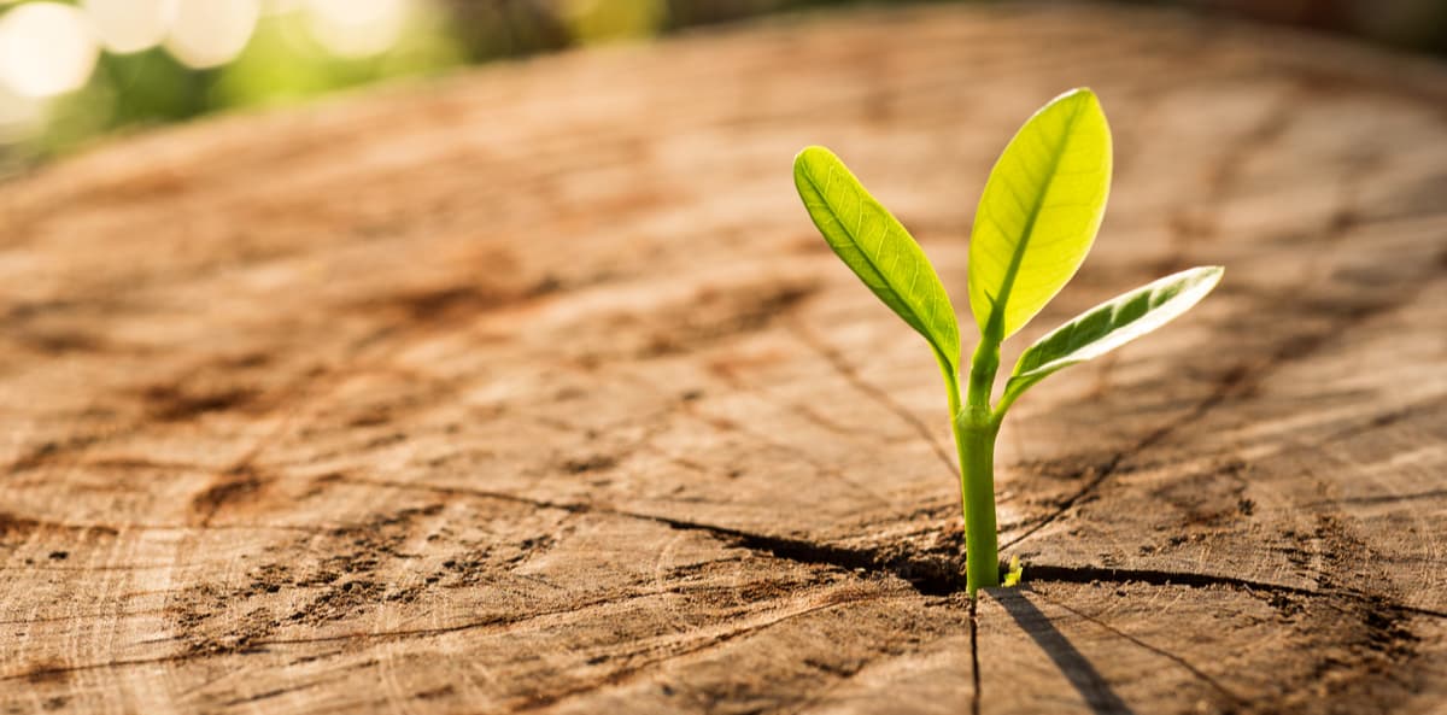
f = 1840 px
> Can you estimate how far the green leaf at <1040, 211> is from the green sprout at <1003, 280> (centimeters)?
about 1.3 centimeters
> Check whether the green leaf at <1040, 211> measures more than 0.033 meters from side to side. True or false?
false
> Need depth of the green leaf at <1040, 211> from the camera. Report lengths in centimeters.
about 29.8 centimeters
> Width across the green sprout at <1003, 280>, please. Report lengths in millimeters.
about 63 millimeters
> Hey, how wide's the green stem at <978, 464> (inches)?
about 0.2 inches
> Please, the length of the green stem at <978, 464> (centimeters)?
about 4.2 centimeters
